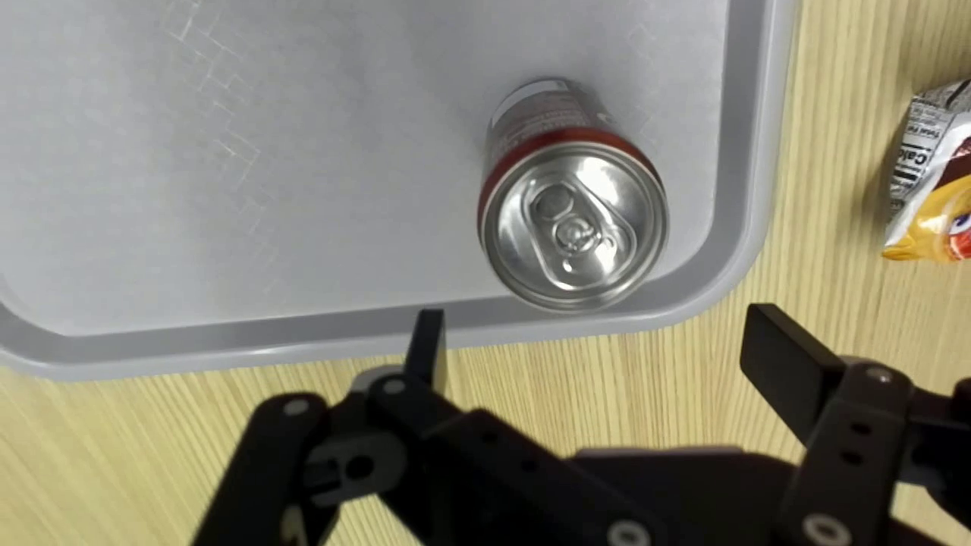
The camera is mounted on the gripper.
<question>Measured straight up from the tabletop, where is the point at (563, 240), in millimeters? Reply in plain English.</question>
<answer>The point at (563, 240) is 107 mm above the tabletop.</answer>
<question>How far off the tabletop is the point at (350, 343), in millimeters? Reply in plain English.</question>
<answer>The point at (350, 343) is 16 mm above the tabletop.</answer>
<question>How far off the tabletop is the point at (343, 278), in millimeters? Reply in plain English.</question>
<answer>Relative to the tabletop, the height of the point at (343, 278) is 0 mm.</answer>
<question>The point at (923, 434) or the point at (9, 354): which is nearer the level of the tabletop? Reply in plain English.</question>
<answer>Of the point at (923, 434) and the point at (9, 354), the point at (9, 354) is lower.</answer>
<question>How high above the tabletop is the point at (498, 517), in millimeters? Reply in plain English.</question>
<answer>Measured up from the tabletop, the point at (498, 517) is at 198 mm.</answer>
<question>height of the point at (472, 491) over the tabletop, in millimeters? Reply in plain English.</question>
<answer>Relative to the tabletop, the height of the point at (472, 491) is 193 mm.</answer>
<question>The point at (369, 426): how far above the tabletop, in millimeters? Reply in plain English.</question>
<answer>The point at (369, 426) is 173 mm above the tabletop.</answer>
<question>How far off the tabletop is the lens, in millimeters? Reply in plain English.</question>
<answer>The lens's height over the tabletop is 254 mm.</answer>
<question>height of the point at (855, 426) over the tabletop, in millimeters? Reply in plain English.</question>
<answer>Measured up from the tabletop, the point at (855, 426) is at 185 mm.</answer>
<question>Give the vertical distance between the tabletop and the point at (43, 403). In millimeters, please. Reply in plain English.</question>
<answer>Relative to the tabletop, the height of the point at (43, 403) is 0 mm.</answer>
